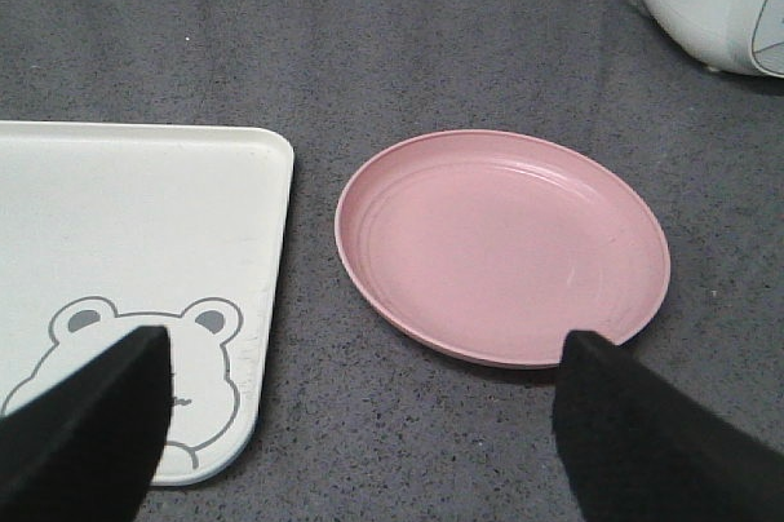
Prompt: Euclidean distance, fingertips → the round pink plate?
[a] 59.4 cm
[b] 30.3 cm
Response: [b] 30.3 cm

